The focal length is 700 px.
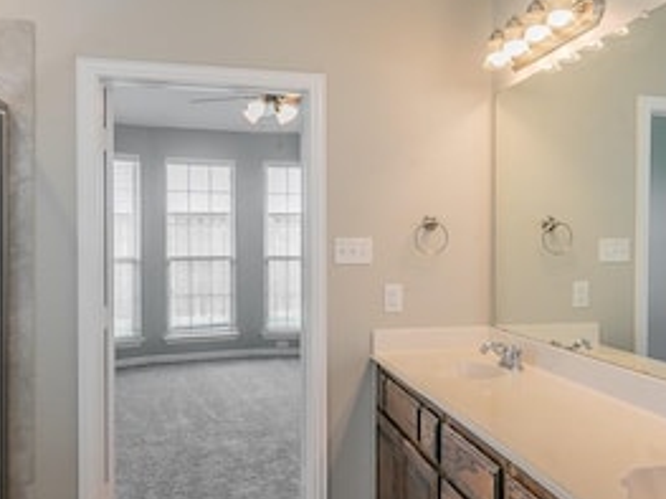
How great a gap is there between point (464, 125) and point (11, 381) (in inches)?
81.5

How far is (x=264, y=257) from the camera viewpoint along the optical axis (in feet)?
26.0

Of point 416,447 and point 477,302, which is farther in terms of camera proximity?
point 477,302

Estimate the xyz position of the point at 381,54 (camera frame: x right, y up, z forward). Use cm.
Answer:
(22, 83, 300)

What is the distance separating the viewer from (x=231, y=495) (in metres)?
3.78

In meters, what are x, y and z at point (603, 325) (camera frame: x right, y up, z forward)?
(0.93, -0.26, 2.28)

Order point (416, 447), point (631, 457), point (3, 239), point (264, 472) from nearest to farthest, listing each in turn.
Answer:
point (631, 457) < point (416, 447) < point (3, 239) < point (264, 472)

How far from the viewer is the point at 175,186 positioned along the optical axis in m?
7.67

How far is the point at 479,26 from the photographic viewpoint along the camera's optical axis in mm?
3063

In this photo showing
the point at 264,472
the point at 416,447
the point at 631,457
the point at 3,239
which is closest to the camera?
the point at 631,457

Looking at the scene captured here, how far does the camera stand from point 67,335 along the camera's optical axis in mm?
2871

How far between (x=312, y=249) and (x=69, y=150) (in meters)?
1.00

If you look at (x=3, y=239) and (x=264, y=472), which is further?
(x=264, y=472)

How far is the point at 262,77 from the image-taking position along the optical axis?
9.63ft

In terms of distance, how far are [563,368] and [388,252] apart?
91 cm

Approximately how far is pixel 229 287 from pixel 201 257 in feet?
1.44

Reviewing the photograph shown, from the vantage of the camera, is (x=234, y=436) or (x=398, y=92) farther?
(x=234, y=436)

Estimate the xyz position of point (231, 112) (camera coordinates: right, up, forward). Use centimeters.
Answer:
(-91, 129, 685)

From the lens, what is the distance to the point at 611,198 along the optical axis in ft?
7.36

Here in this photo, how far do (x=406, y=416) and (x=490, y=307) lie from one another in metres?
0.80

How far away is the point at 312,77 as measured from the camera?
2958 millimetres

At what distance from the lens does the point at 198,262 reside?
7765 mm

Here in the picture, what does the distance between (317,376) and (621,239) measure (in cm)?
138
